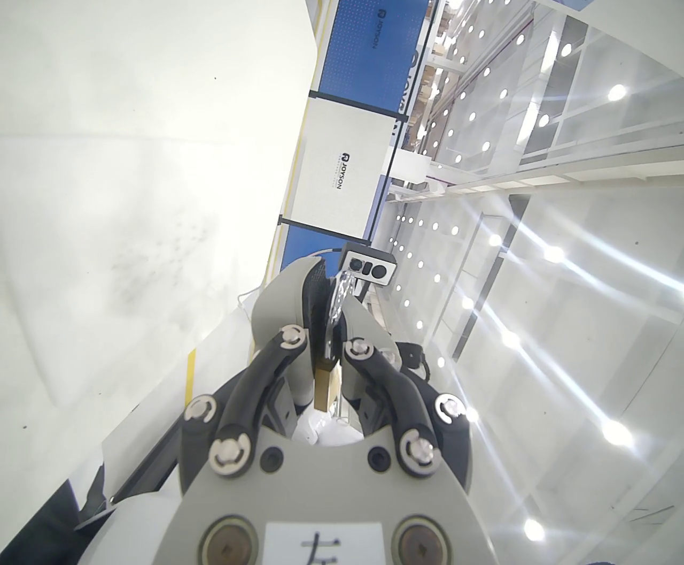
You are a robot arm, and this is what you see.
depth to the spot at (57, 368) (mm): 178
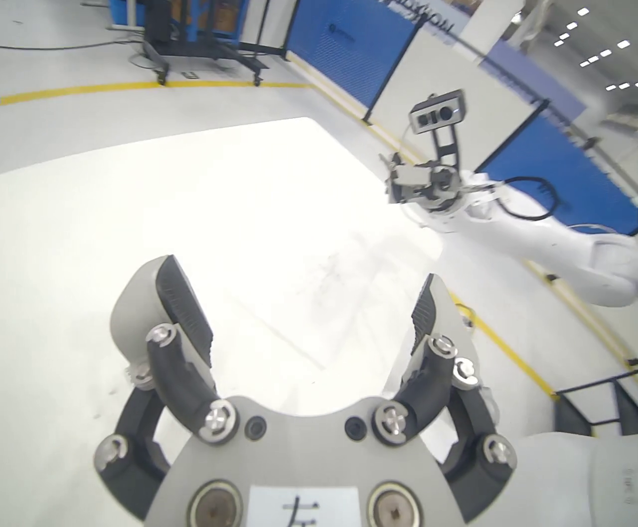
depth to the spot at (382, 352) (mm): 404
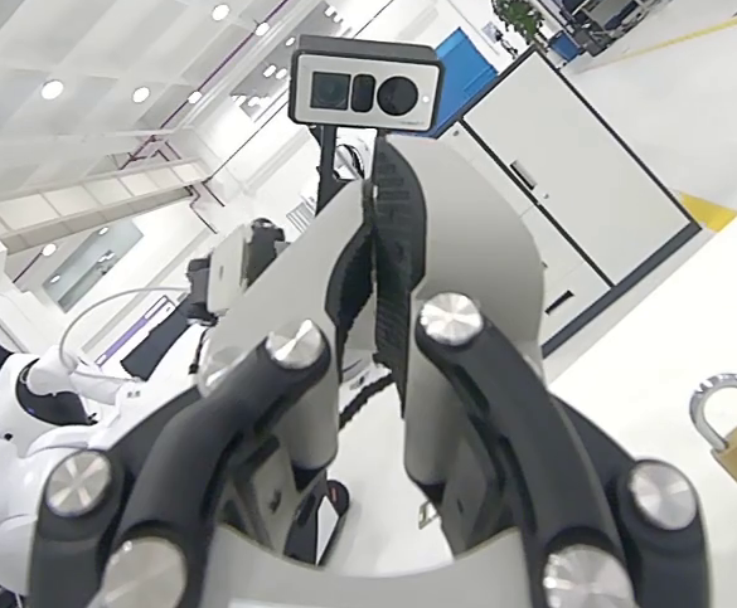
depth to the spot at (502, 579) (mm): 73
